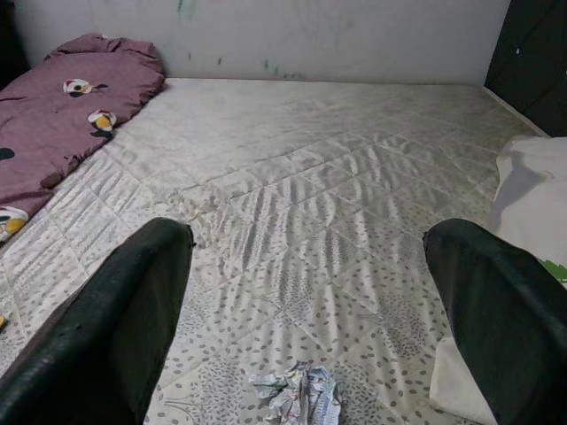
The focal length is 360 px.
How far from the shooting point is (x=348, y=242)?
0.648 metres

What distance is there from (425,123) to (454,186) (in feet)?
1.152

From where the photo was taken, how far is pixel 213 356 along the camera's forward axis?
18.31 inches

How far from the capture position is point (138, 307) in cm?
6.7

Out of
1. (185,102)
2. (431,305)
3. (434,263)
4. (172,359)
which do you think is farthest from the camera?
(185,102)

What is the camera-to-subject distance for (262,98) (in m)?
1.245

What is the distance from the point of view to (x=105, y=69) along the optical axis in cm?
127.4

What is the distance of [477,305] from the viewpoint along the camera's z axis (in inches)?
3.17

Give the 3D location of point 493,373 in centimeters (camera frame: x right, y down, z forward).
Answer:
(4.4, 3.4, 7.6)

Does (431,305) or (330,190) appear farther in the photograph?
(330,190)

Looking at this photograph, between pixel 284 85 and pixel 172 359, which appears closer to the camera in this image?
pixel 172 359

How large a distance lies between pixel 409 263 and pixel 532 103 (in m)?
0.834

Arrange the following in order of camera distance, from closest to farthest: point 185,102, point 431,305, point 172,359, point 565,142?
point 172,359 → point 431,305 → point 565,142 → point 185,102

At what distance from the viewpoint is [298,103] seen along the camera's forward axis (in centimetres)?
121.6

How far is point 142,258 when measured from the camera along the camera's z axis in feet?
0.237

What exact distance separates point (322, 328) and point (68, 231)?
0.506m

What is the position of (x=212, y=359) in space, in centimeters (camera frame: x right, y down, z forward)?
(-9.2, 19.1, 46.2)

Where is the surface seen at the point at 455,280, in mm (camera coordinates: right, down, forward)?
(43, 17, 90)

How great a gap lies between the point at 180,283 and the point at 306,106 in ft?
3.798

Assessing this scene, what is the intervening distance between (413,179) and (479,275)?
0.794 metres

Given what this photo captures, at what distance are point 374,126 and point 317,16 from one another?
53.7cm

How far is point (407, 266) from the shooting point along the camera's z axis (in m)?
0.599

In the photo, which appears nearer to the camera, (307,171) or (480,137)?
(307,171)
